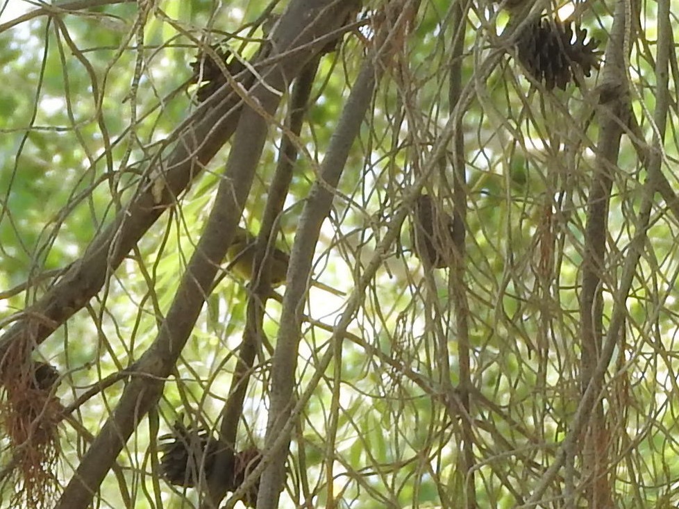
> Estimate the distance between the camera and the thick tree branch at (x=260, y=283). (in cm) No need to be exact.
128
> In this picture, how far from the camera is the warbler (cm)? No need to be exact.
133
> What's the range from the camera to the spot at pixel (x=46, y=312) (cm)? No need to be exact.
118
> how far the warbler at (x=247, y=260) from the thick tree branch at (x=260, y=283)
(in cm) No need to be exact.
6
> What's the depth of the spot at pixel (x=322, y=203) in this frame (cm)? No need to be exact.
116
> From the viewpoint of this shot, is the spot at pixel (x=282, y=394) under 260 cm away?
Yes
